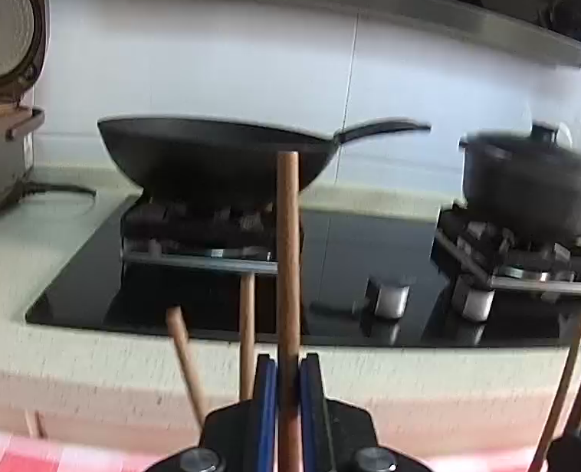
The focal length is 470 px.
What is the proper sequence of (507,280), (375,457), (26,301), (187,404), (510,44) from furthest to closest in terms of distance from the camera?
1. (510,44)
2. (507,280)
3. (26,301)
4. (187,404)
5. (375,457)

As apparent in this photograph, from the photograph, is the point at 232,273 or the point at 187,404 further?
the point at 232,273

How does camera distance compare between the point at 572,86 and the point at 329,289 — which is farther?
the point at 572,86

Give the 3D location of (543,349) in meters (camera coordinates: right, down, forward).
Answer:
(0.271, 0.120, 0.446)

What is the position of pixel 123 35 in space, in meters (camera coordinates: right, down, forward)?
(-0.309, -0.376, 0.790)

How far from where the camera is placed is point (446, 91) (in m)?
0.884

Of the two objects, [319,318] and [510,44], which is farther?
[510,44]

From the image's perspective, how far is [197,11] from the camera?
2.593ft

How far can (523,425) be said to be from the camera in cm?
40.0

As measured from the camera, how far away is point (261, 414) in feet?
0.318

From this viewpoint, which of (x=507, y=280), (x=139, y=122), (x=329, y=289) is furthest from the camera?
(x=139, y=122)

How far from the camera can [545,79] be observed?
0.893m

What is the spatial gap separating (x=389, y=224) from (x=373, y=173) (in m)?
0.144

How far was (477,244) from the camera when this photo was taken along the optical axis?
24.58 inches

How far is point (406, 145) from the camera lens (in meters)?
0.913

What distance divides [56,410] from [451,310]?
16.38 inches

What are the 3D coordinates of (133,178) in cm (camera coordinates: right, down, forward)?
(-18.4, -6.8, 53.4)

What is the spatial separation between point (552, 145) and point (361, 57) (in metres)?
0.405

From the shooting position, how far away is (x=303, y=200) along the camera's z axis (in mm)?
875

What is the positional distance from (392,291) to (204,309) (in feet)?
0.607

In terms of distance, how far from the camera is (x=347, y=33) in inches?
32.73

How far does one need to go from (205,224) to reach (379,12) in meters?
0.497

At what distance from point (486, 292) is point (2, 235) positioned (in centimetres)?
61.8
